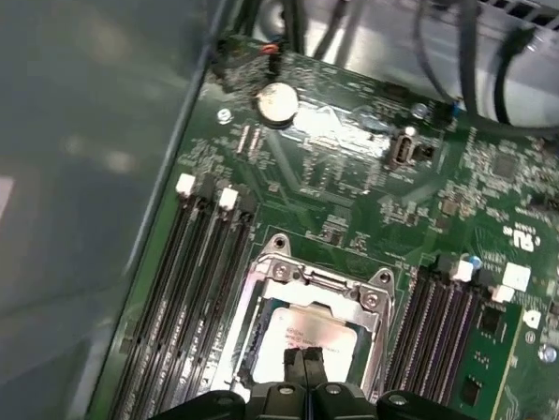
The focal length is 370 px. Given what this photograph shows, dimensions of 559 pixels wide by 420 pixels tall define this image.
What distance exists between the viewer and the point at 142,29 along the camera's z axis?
11.9 centimetres

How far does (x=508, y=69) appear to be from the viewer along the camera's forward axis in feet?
0.694

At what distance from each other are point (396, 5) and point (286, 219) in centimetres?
13.9

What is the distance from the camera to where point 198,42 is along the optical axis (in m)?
0.174

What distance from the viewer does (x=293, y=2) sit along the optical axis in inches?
8.00

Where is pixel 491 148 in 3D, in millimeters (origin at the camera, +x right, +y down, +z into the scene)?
(112, -32, 195)

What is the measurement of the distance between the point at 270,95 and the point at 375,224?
0.275ft

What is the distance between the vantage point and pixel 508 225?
19.2 cm

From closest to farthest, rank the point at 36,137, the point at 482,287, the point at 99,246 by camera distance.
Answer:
the point at 36,137 → the point at 99,246 → the point at 482,287

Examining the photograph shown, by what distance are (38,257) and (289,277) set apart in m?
0.109

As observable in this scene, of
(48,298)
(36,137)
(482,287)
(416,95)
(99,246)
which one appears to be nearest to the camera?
(36,137)

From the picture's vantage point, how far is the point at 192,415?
0.305ft

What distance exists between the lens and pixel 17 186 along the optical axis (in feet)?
0.276

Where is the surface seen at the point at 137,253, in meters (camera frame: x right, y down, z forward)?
(-0.069, 0.021, 0.179)

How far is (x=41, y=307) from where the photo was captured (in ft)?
0.365

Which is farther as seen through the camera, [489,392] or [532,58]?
[532,58]

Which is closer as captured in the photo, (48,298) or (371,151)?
(48,298)

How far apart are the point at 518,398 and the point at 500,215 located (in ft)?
0.310

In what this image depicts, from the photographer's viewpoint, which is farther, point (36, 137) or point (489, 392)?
point (489, 392)

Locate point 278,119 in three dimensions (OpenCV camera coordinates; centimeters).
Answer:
(0.0, -4.5, 18.5)

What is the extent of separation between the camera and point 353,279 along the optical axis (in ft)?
0.600

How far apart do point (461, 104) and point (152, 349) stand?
19.1 centimetres

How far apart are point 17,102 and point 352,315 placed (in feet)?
0.507
